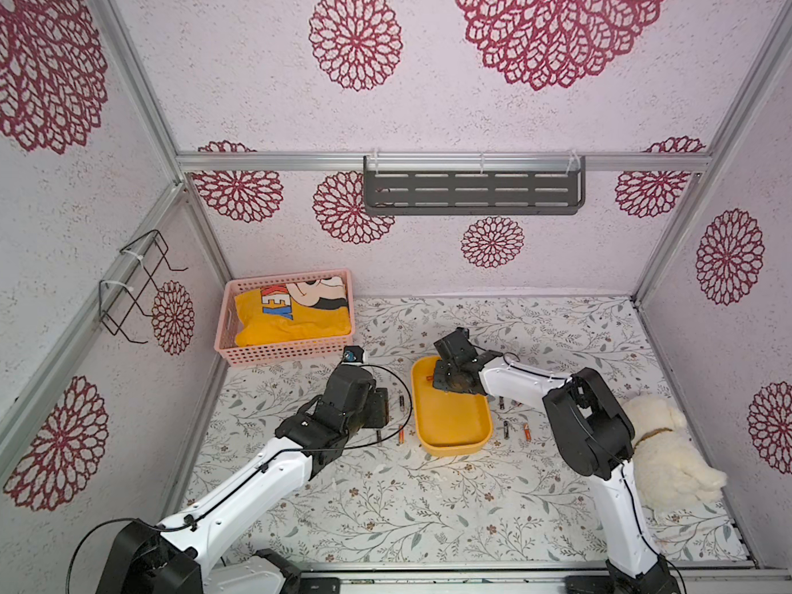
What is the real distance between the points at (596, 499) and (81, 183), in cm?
96.6
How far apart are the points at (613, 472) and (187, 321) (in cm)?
97.6
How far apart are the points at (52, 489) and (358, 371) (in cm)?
50.4
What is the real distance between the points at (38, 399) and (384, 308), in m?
0.783
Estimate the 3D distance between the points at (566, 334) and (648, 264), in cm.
31.2
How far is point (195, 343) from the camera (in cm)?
106.7
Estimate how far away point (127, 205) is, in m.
0.821
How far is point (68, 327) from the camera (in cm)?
68.2
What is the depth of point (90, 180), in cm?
72.2
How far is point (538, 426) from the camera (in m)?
0.980
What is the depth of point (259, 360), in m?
1.078
